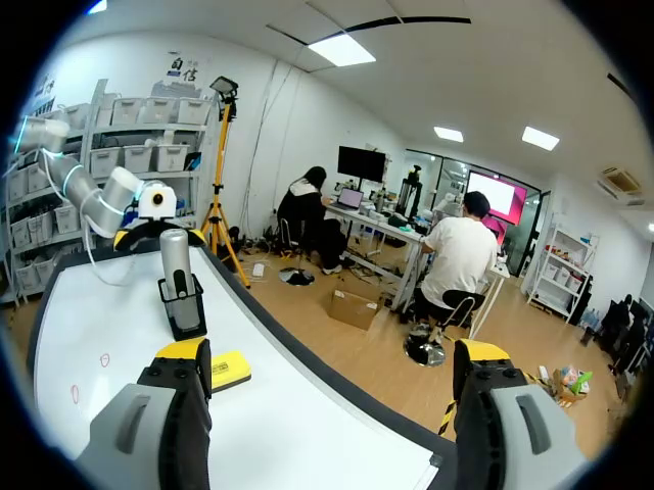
**Question:** Which object has the greater depth, the spot at (373, 92) or the spot at (442, 405)? Return JSON.
**Answer:** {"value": "spot at (373, 92)"}

**Question:** Can you tell how far the spot at (343, 115) is from the camera, in feet? Return JSON.
**Answer:** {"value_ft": 11.0}

**Question:** What's the range from the camera to the spot at (414, 255), in feet? Return JSON.
**Answer:** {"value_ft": 5.8}

**Question:** Judging from the image, how far is the spot at (414, 255) from the spot at (240, 193), in feet? Return JSON.
**Answer:** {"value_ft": 7.1}

**Question:** What's the z-distance of the spot at (183, 237) from the camera, in feet? Return JSON.
**Answer:** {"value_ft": 0.9}

**Question:** In the actual world, the spot at (183, 237) is how far from the spot at (373, 92), in feet? Return JSON.
**Answer:** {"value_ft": 12.7}

**Question:** Is the spot at (240, 193) out past 10 feet from the camera? Return JSON.
**Answer:** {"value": false}

